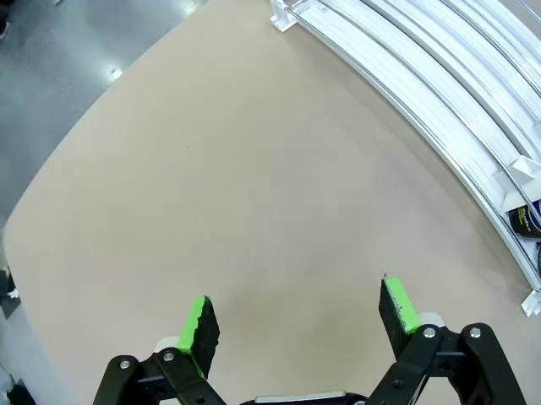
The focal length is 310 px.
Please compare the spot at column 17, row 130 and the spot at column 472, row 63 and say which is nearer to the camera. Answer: the spot at column 472, row 63
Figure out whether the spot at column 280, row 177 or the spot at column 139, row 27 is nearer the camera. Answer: the spot at column 280, row 177
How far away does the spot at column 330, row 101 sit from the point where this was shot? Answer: 252 mm
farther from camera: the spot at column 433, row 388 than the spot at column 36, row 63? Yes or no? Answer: no
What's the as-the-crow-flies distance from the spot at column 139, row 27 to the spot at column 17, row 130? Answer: 1195 mm
